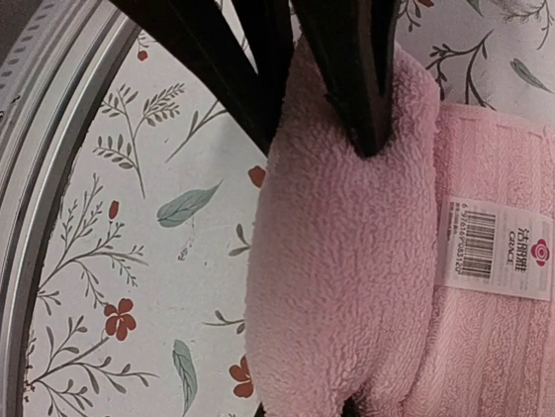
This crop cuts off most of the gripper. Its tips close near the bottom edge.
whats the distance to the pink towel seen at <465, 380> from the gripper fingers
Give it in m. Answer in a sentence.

The distance separating the pink towel seen at <465, 380> from the fingertips is 0.055 metres.

